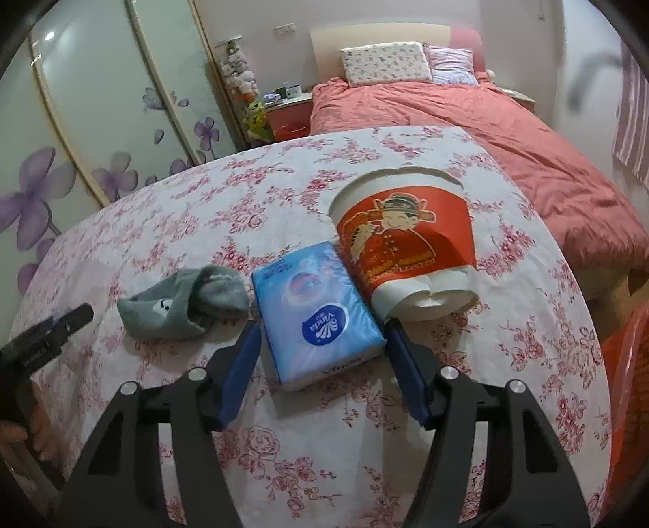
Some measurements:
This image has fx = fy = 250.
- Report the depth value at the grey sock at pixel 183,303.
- 12.8 cm
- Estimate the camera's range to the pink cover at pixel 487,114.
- 92.9 cm
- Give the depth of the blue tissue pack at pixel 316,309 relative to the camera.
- 11.8 cm
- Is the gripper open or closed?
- It is open
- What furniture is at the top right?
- Bed
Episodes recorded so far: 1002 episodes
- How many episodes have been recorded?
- 1002 episodes have been recorded so far.
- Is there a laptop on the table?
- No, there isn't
